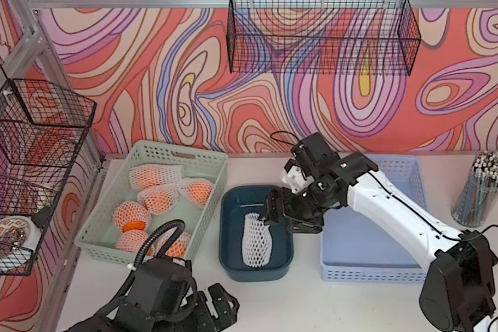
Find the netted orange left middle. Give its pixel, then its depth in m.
(129, 211), 1.010 m
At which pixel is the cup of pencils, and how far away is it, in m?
(490, 171), 0.941 m
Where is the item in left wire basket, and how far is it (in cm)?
(12, 238), 71.5 cm
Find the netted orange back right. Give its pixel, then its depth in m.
(197, 190), 1.071 m
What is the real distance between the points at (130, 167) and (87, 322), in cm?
67.6
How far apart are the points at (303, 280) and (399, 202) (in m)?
0.395
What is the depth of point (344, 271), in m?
0.933
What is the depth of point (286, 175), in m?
0.895
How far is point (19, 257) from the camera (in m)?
0.663
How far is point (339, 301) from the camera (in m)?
0.971
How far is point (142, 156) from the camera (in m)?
1.164
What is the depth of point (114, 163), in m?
1.217
